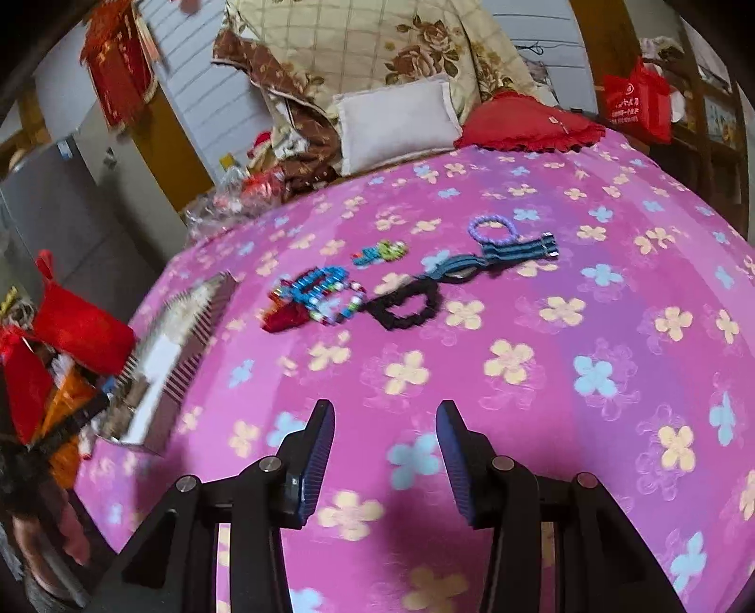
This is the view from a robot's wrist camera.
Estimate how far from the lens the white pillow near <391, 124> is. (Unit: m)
0.763 metres
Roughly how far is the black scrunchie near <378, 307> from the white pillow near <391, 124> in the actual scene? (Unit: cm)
80.4 centimetres
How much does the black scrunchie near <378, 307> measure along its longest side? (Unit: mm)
67 millimetres
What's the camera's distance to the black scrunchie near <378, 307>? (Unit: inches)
11.6 inches
